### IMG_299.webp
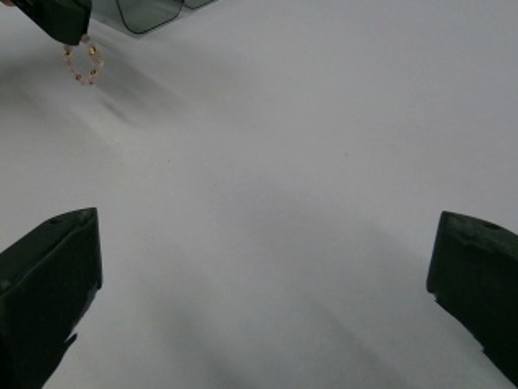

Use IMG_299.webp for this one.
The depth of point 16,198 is 17.7 centimetres.
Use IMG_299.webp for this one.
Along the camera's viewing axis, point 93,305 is 13.5 centimetres out.
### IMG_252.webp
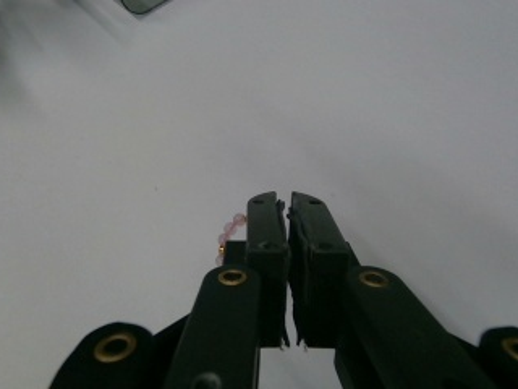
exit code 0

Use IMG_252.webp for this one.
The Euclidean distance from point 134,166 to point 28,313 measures 9.1 centimetres.
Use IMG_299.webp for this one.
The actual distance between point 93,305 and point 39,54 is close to 25.5 centimetres.
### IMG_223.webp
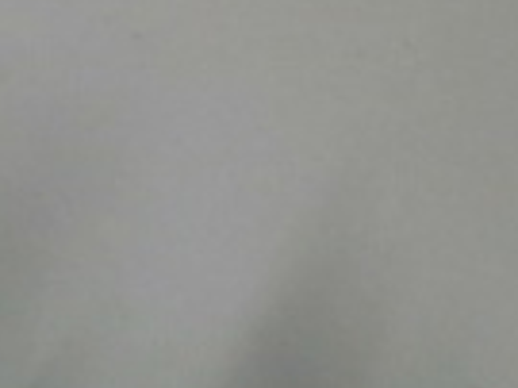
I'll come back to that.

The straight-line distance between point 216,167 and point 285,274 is 2.8 centimetres.
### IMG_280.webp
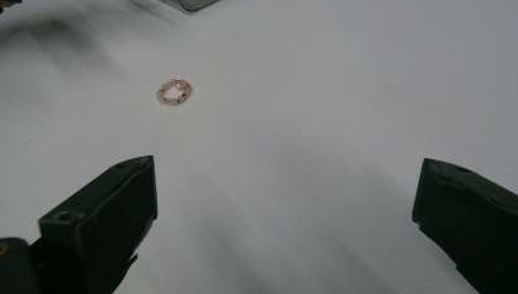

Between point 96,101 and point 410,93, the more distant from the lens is point 96,101.
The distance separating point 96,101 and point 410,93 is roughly 23.2 centimetres.
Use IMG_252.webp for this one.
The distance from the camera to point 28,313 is 16.5 centimetres.
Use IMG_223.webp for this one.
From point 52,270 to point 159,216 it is 2.6 centimetres.
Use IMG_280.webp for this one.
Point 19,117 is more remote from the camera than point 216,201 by 6.7 centimetres.
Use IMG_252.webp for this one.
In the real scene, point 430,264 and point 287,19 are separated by 18.3 centimetres, point to point.
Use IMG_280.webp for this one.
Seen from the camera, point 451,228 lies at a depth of 7.9 centimetres.
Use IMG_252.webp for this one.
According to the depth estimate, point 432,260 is 15.1 centimetres from the camera.
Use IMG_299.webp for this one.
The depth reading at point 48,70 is 26.5 centimetres.
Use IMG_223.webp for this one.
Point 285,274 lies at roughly 17.3 centimetres from the camera.
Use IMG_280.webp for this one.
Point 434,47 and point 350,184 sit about 14.1 centimetres from each other.
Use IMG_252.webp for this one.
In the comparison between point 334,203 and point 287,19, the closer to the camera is point 334,203.
